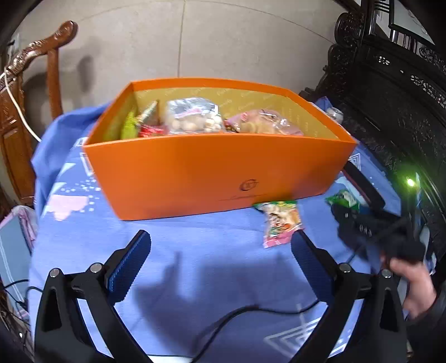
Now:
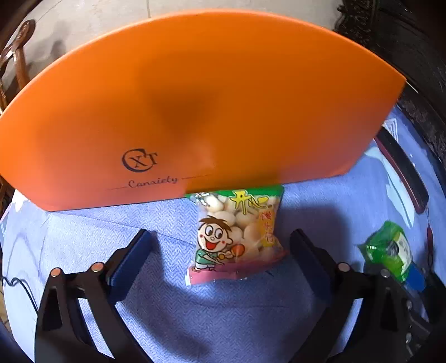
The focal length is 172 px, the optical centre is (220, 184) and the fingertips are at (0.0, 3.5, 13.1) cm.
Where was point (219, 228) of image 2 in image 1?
[275, 217]
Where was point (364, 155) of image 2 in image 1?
[335, 182]
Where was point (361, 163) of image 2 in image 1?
[333, 187]
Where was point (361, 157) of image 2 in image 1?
[333, 183]
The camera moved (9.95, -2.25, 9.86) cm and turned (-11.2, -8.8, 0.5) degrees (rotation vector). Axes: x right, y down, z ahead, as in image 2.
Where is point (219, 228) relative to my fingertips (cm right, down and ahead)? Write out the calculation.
In image 1: (275, 217)
Lens distortion: small
Corrected for the turn = (275, 217) rotated by (11.2, 8.8, -0.5) degrees = (305, 183)
Disparity in x = 305 - 219 = 86 px
Pixels from centre = 305 - 220 = 85 px
Depth = (focal length · move right - pixels from centre · move ahead) / disparity = (172 · 9.95 - 85 · 9.86) / 86 = (1711.4 - 838.1) / 86 = 873.3 / 86 = 10.2 cm
Right of the camera = (x - centre x) · depth / focal length = (219 - 220) · 10.2 / 172 = -0.1 cm
Down from the camera = (y - centre y) · depth / focal length = (228 - 184) · 10.2 / 172 = 2.6 cm
Offset = (right, down, depth) - fingertips = (-0.1, 2.6, 10.2) - (0.0, 3.5, 13.1) = (-0.1, -0.9, -2.9) cm
Between the fingers? maybe
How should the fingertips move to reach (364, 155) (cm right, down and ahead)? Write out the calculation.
In image 1: (335, 182)
Lens distortion: too large to triangulate
Estimated depth ≈ 13.9 cm
Right of the camera ≈ 16.0 cm
Down from the camera ≈ -3.1 cm
Offset = (right, down, depth) - fingertips = (16.0, -3.1, 13.9) - (0.0, 3.5, 13.1) = (16.0, -6.6, 0.8) cm
Between the fingers? no
